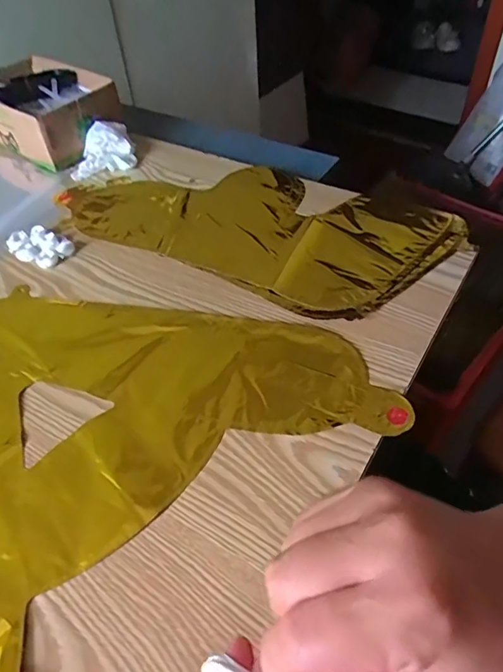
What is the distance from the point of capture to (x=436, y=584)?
15.4 centimetres

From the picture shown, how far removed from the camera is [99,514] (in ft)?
1.071

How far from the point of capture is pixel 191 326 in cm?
43.4

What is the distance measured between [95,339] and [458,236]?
36.8 centimetres

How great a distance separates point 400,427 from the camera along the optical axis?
0.351m

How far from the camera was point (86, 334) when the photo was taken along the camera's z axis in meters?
0.441

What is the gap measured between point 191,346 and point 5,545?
193 mm

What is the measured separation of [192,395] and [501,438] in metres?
0.533

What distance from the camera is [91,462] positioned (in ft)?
1.152

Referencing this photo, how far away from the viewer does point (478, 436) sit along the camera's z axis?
2.364 feet

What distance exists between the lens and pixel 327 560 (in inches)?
6.80

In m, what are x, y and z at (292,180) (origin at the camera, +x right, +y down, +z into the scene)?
(0.048, -0.184, 0.590)

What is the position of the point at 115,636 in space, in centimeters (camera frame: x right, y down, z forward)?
(-7.6, 16.9, 27.9)

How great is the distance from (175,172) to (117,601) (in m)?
0.494

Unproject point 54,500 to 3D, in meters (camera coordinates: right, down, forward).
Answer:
(-0.133, 0.112, 0.336)

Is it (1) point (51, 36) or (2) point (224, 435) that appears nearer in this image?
(2) point (224, 435)

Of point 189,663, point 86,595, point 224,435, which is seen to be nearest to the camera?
point 189,663

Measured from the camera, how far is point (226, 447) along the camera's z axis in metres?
0.356

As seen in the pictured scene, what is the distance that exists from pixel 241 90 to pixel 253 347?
1.389 metres

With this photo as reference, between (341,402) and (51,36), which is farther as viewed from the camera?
(51,36)

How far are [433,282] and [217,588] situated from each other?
12.54 inches

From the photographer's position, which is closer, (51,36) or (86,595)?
(86,595)

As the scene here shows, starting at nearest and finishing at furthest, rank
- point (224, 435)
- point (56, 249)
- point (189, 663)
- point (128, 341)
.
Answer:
point (189, 663) → point (224, 435) → point (128, 341) → point (56, 249)
